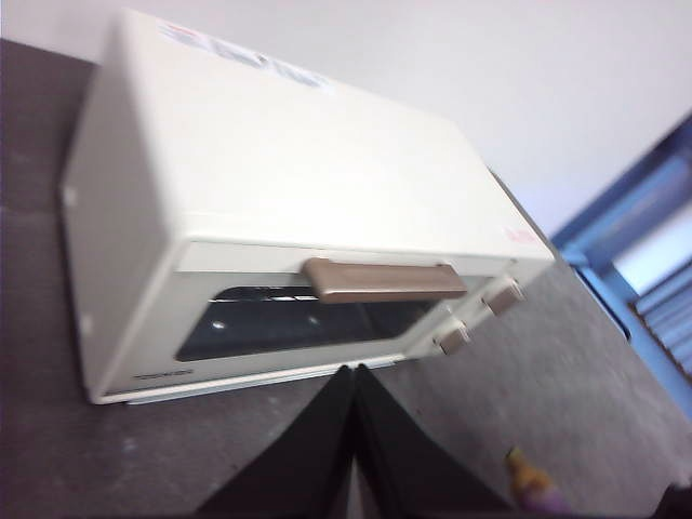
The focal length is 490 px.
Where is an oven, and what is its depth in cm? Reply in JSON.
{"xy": [304, 184], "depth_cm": 31.2}
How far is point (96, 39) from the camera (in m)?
0.604
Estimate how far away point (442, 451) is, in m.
0.077
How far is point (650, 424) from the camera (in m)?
0.798
